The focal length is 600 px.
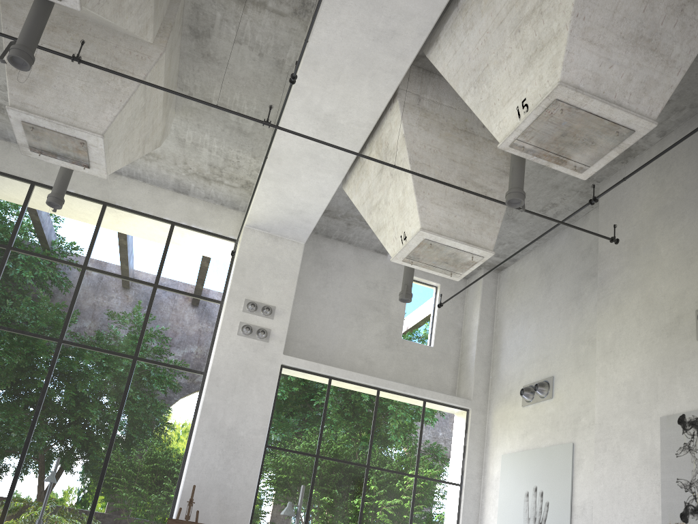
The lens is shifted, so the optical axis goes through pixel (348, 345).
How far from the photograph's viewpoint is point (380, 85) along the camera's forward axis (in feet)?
28.6

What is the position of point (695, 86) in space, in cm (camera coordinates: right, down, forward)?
(510, -380, 880)

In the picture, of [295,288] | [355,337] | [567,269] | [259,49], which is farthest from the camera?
[355,337]

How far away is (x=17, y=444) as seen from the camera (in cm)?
2064

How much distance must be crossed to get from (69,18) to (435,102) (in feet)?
17.0

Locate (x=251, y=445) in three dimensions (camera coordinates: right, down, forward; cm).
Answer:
(-196, 202, 1210)

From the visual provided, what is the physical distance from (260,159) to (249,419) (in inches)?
208

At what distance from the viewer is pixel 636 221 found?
1001 centimetres

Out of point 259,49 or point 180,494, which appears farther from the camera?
point 180,494

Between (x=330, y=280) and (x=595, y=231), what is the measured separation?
6003mm

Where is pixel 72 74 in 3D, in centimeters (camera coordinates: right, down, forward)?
(-353, -347, 766)

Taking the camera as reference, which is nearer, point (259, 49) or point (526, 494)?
point (259, 49)

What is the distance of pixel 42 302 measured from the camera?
24.3m

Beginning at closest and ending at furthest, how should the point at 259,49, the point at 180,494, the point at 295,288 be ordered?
the point at 259,49
the point at 180,494
the point at 295,288

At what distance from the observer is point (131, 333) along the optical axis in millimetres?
27919

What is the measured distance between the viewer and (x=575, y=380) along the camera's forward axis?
11235mm

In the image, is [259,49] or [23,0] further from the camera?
[259,49]

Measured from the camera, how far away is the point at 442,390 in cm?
1470

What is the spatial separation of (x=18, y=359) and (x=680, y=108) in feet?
71.8

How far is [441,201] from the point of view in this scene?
8.71m

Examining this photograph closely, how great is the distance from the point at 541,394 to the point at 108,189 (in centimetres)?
1033

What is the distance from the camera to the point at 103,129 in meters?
7.59

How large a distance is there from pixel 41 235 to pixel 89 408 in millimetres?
9563
